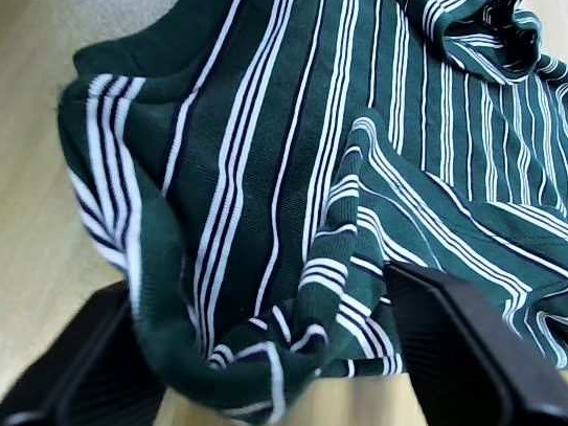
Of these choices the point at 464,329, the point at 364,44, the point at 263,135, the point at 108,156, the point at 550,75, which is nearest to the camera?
the point at 464,329

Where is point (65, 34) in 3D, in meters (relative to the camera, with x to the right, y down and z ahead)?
(-0.076, -0.062, 0.117)

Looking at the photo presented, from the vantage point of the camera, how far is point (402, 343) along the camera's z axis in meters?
0.08

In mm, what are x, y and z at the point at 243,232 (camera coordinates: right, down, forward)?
(-13, 7, 105)

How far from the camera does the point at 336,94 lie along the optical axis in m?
0.15

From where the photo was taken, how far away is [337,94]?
0.490ft

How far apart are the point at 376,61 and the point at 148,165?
0.14m

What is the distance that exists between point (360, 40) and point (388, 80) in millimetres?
26

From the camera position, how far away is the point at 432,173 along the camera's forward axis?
6.50 inches

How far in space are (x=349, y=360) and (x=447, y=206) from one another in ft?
0.31

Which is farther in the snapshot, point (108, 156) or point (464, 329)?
point (108, 156)

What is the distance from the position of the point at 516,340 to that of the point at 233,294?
0.07 metres

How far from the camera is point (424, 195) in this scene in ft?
0.50

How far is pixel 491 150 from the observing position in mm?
192

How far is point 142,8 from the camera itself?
0.442 feet

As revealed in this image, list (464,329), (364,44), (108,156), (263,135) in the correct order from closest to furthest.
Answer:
(464,329), (108,156), (263,135), (364,44)

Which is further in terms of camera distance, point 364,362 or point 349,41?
point 349,41

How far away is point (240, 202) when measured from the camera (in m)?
0.11

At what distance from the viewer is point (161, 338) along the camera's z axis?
0.218ft

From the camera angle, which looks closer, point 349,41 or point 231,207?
point 231,207

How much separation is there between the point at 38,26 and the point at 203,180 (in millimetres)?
77

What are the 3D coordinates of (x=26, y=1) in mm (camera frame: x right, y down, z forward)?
(-87, -72, 114)

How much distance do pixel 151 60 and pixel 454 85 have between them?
179mm
